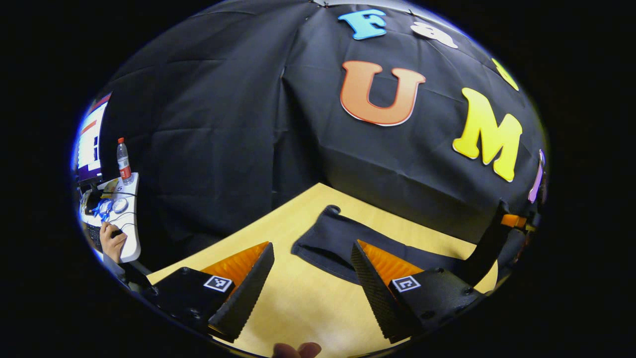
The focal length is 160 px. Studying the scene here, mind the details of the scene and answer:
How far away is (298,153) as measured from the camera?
725 millimetres

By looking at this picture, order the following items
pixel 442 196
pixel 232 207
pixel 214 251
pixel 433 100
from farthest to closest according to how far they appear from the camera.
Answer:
pixel 232 207 > pixel 442 196 > pixel 433 100 > pixel 214 251

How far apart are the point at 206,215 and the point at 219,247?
0.48 m

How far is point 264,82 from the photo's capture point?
1.780 ft

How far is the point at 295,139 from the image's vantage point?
0.70m

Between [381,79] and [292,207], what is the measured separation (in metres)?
0.61

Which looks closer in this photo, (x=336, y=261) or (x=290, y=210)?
(x=336, y=261)

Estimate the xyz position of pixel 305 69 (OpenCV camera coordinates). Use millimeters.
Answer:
(-35, -543, 530)

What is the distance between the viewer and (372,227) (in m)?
0.48

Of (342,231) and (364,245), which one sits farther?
(342,231)

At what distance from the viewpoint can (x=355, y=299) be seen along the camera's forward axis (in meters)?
0.24

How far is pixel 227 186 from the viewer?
0.66 m

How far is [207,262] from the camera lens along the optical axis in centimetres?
24.8

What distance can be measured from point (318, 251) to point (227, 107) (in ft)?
2.16

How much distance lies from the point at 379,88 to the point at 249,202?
2.655ft

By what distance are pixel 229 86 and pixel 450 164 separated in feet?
2.88

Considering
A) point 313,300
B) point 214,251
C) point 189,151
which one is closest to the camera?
point 313,300

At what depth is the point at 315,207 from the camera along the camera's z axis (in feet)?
1.76

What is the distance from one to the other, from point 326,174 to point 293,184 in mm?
191

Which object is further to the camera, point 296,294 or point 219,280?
point 296,294

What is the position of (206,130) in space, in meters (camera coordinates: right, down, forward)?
(-0.432, -0.233, 0.509)

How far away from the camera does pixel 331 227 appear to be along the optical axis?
401 millimetres

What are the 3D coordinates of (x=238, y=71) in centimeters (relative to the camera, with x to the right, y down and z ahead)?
(-30.9, -51.4, 45.4)
